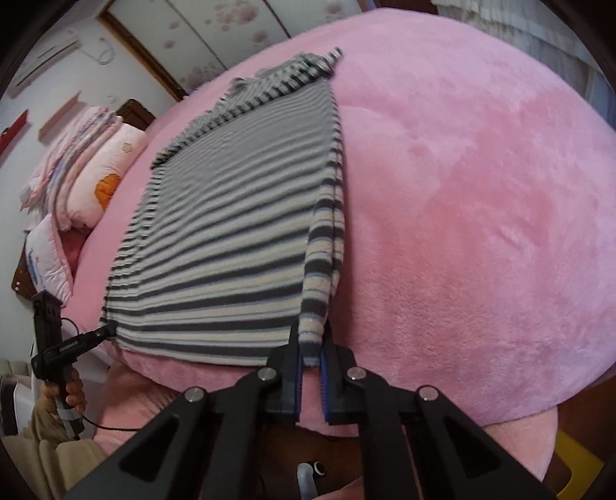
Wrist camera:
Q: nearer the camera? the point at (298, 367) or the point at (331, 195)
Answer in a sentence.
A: The point at (298, 367) is nearer.
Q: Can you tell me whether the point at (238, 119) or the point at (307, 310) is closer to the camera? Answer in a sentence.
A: It's the point at (307, 310).
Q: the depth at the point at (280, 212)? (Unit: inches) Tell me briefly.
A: About 7 inches from the camera.
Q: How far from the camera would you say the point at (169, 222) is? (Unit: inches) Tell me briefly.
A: Looks like 10 inches.
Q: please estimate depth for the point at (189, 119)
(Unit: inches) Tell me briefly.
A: Maybe 24 inches.
